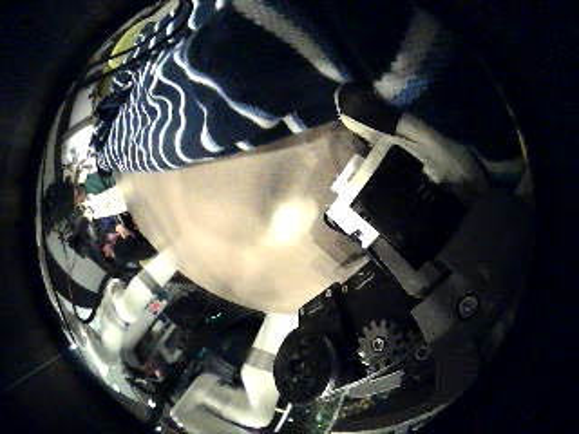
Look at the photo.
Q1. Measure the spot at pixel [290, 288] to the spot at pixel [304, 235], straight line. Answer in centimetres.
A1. 7.8 centimetres

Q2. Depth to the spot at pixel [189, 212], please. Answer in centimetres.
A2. 13.2 centimetres

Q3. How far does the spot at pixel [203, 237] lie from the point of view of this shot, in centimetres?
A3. 14.5 centimetres

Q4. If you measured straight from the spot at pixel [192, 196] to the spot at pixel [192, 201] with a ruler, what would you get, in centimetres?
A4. 0.7 centimetres

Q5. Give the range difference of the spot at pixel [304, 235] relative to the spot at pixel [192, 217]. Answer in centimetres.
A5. -3.9 centimetres

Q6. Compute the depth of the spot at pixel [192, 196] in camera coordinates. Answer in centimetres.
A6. 11.6 centimetres

